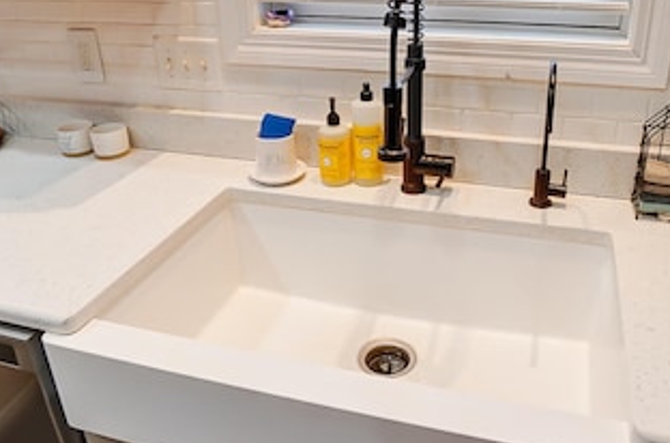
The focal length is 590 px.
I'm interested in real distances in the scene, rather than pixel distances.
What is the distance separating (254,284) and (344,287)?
0.73 feet

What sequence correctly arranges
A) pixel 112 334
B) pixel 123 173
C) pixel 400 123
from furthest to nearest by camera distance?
pixel 123 173, pixel 400 123, pixel 112 334

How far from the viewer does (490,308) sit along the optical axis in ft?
4.10

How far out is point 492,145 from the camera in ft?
4.07

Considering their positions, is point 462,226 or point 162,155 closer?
point 462,226

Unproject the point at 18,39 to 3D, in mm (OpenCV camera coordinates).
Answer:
(-812, -478, 1585)

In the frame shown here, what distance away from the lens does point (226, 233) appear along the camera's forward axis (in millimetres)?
1362

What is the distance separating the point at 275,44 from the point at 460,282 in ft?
2.22

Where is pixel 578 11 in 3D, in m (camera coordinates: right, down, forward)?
(0.52, -0.44, 1.17)

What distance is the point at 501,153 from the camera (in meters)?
1.24

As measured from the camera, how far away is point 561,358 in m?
1.16

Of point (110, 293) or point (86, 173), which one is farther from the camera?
point (86, 173)

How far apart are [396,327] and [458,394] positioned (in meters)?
0.50

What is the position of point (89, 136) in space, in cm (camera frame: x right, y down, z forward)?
(-61, -22, 154)

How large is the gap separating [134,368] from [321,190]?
557mm

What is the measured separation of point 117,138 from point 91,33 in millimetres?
268

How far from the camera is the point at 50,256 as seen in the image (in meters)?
1.11

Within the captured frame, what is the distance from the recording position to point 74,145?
5.01ft

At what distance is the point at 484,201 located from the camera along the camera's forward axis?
4.02 ft

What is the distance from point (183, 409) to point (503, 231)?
0.66 m

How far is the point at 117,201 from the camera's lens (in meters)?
1.30

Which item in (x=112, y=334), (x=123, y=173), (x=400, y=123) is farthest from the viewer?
(x=123, y=173)
